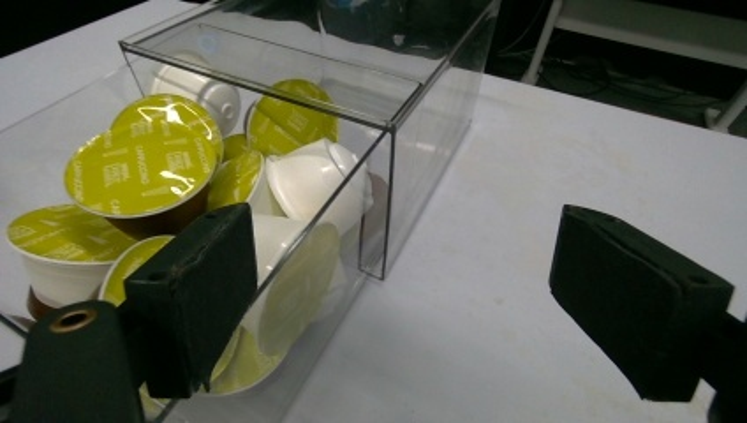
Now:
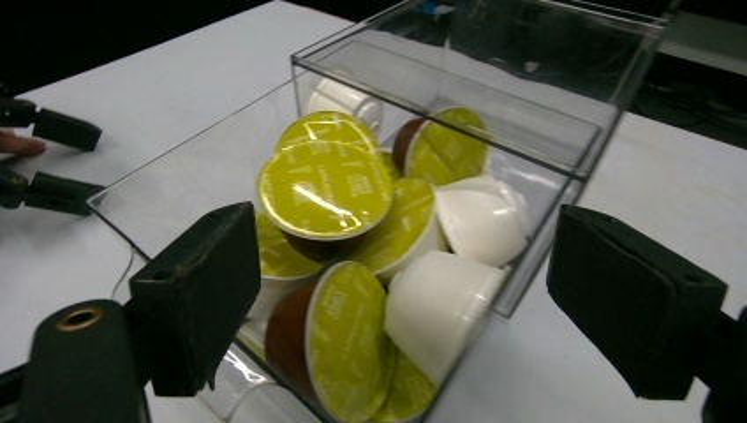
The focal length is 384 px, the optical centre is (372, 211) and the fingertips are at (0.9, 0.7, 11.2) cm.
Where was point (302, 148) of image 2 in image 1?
[122, 132]
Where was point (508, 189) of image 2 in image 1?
[340, 150]
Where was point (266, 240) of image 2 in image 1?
[94, 229]
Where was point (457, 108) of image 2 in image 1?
[294, 80]
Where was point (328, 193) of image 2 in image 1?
[142, 172]
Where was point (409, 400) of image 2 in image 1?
[255, 367]
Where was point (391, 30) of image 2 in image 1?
[246, 12]
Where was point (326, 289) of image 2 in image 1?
[128, 264]
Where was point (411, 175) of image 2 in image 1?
[252, 149]
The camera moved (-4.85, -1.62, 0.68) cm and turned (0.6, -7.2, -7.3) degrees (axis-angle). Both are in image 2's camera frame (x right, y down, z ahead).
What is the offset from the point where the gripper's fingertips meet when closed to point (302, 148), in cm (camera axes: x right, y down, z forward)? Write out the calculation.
Match in image 1: (122, 132)
Lens distortion: small
Without the rotation = (122, 132) rotated by (-0.6, 7.2, 7.3) degrees = (197, 115)
Parallax in x = 197 - 302 = -105 px
Pixels from centre = 197 - 372 = -175 px
Depth = (focal length * move right - pixels from centre * move ahead) / parallax = (384 * (-4.85) - (-175) * 0.68) / (-105) = (-1862.4 - (-119)) / (-105) = -1743.4 / (-105) = 16.6 cm
Right of the camera = (x - centre x) * depth / focal length = (302 - 372) * 16.6 / 384 = -3.0 cm
Down from the camera = (y - centre y) * depth / focal length = (148 - 211) * 16.6 / 384 = -2.7 cm
From the fingertips = (right, down, depth) - fingertips = (-3.0, -2.7, 16.6) - (0.9, 0.7, 11.2) = (-3.9, -3.4, 5.4) cm
Is that point where the fingertips would close? no
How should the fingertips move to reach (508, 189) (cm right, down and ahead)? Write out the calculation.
Match in image 1: (340, 150)
Lens distortion: small
Without the rotation = (340, 150) rotated by (-0.6, 7.2, 7.3) degrees = (396, 154)
Parallax in x = 396 - 508 = -112 px
Pixels from centre = 396 - 372 = 24 px
Depth = (focal length * move right - pixels from centre * move ahead) / parallax = (384 * (-4.85) - 24 * 0.68) / (-112) = (-1862.4 - 16.32) / (-112) = -1878.72 / (-112) = 16.8 cm
Right of the camera = (x - centre x) * depth / focal length = (508 - 372) * 16.8 / 384 = 6.0 cm
Down from the camera = (y - centre y) * depth / focal length = (189 - 211) * 16.8 / 384 = -1.0 cm
From the fingertips = (right, down, depth) - fingertips = (6.0, -1.0, 16.8) - (0.9, 0.7, 11.2) = (5.1, -1.7, 5.6) cm
Is that point where the fingertips would close? no
